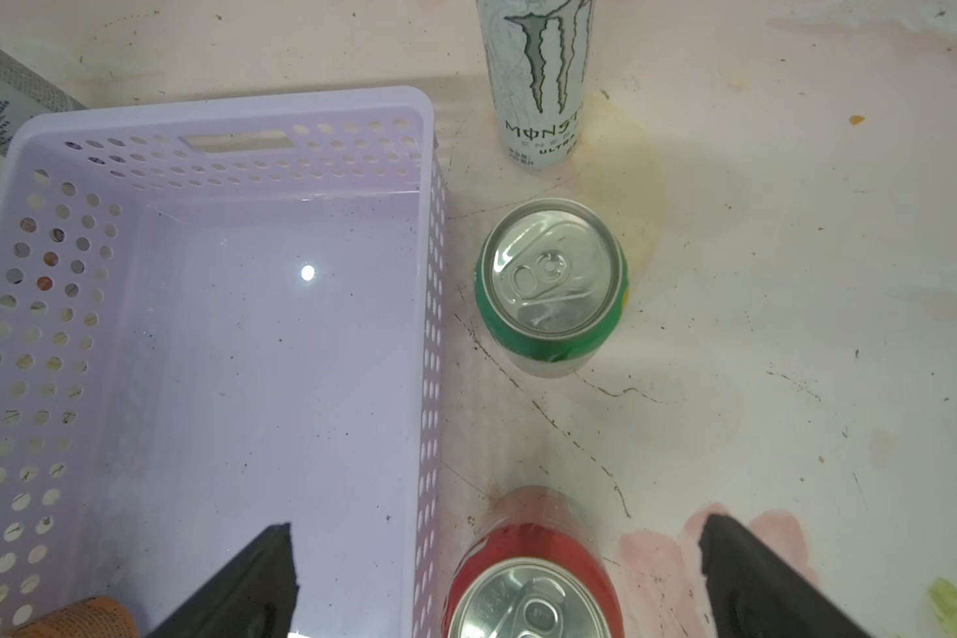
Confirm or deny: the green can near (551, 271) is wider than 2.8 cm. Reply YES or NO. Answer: YES
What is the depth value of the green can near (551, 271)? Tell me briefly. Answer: The depth of the green can near (551, 271) is 17.2 cm.
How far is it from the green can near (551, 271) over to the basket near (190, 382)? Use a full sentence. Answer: Measured point to point, the green can near (551, 271) and the basket near (190, 382) are 26.8 cm apart.
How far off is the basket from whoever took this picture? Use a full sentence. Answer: Relative to the camera, the basket sits at a depth of 29.7 cm.
